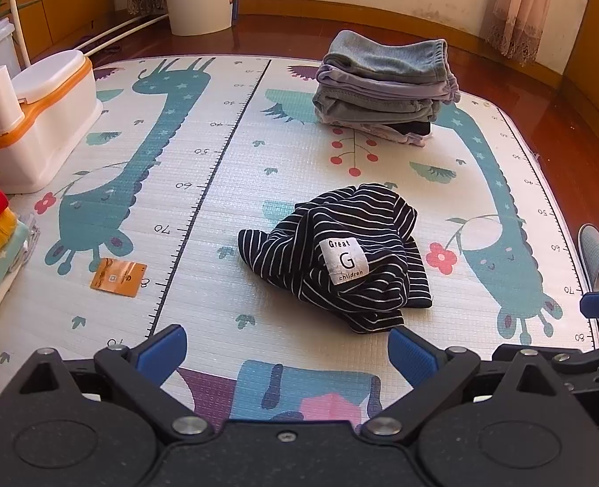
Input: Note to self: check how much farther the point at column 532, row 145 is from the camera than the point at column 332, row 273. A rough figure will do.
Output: around 41cm
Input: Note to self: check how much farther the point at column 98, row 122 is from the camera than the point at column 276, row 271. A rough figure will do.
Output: around 28cm
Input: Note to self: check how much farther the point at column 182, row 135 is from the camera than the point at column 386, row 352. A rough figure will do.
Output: around 25cm
